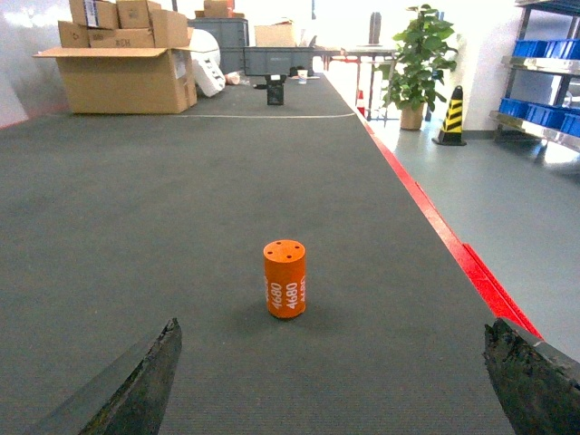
How far is point (21, 356) from me, looking through this camera? Use a full sentence.

The distance between the camera and point (21, 356) comes out to 357 mm.

How far is point (169, 53) from me, looking through this camera? Use a full sentence.

The distance between the camera and point (169, 53) comes out to 1375 mm.

How far is point (323, 144) from me, looking through this camera? Use a full sentence.

The distance between the camera and point (323, 144) comes out to 1058 mm.

How far is point (391, 182) from me, looking through this camera? Use a full sentence.

The distance between the camera and point (391, 182) comes out to 795 mm.

How far is point (368, 266) from me, looking through this camera? Use a full sentence.

The distance between the camera and point (368, 266) comes out to 496 mm.

How far is point (125, 125) from me, looking through this camera? Use a full sentence.

The distance between the camera and point (125, 125) comes out to 1311 mm.

